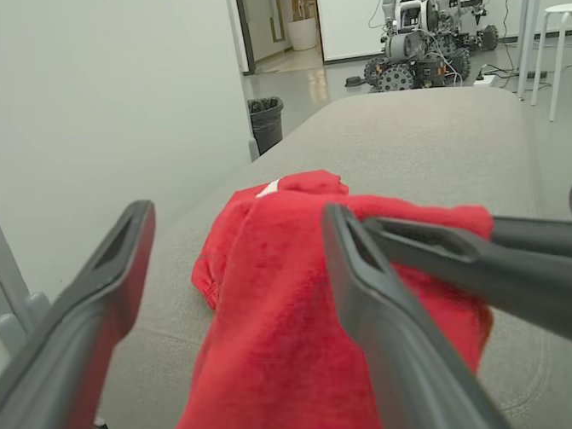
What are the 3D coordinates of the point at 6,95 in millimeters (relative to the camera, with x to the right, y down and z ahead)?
(-494, -212, 674)

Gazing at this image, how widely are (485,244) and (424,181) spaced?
55.2cm

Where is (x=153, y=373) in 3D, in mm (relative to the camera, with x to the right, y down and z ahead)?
(-149, 179, 466)

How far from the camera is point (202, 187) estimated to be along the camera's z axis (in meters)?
1.235

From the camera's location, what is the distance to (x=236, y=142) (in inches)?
55.26

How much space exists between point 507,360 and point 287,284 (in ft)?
1.047

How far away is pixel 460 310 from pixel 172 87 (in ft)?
3.560

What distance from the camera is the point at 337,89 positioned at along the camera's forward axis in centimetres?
313.0

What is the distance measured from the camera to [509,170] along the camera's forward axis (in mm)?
671

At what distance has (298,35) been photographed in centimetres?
477.5

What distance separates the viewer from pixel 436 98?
1103 mm

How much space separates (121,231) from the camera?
0.289 feet

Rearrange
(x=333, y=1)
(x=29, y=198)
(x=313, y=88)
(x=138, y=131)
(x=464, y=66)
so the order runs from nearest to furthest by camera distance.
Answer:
(x=29, y=198) → (x=138, y=131) → (x=464, y=66) → (x=313, y=88) → (x=333, y=1)

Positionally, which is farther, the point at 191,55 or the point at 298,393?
the point at 191,55

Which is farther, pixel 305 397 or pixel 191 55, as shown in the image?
pixel 191 55

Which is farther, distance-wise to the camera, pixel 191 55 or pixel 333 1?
pixel 333 1

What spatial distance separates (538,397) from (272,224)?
331 mm

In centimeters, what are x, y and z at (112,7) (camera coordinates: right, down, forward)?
(-38.6, -46.8, 88.0)

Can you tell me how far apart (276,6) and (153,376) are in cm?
496.0

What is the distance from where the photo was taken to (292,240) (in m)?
0.140

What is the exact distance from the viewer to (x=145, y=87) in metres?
0.993

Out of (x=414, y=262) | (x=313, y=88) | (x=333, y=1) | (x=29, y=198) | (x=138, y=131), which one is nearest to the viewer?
(x=414, y=262)

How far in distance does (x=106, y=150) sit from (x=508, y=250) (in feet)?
2.983
